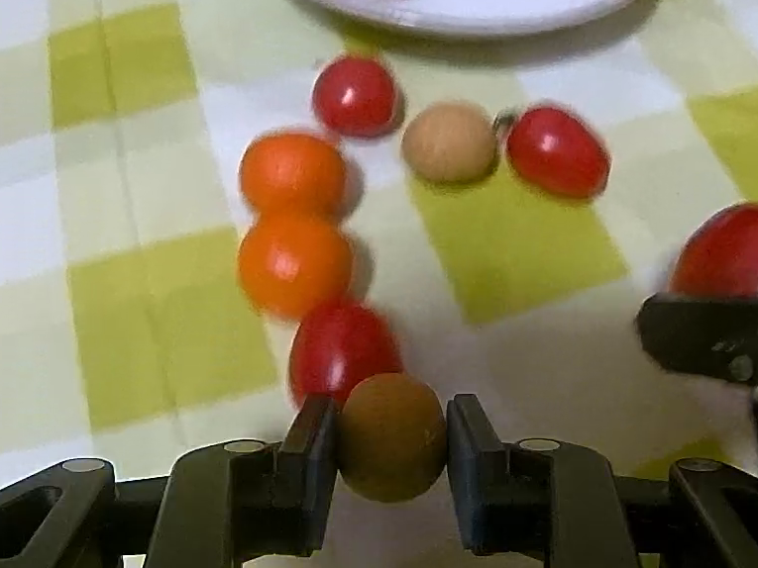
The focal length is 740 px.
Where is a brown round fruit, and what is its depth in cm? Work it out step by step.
Location: (391, 438)
Opposite edges: (391, 373), (391, 504)
Span in pixels = 504 - 373 = 131 px
Physical span ≈ 2.6 cm
Distance from the camera = focal length · physical span / span in pixels = 740 · 2.6 / 131 = 14.7 cm
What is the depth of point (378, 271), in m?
0.224
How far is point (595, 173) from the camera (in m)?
0.230
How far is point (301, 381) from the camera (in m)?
0.180
